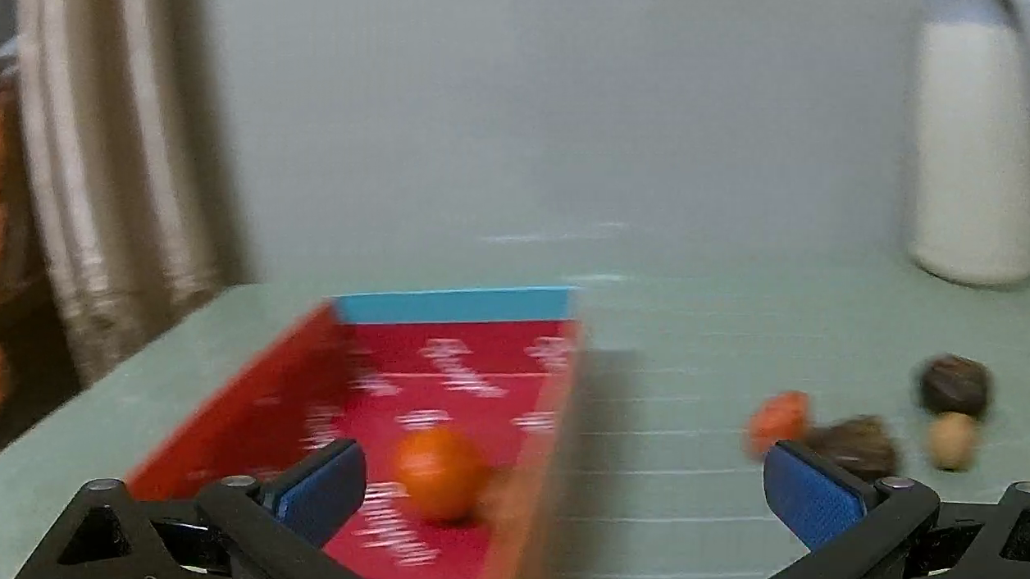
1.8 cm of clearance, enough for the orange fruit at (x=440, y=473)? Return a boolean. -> False
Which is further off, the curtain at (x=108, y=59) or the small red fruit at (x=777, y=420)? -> curtain
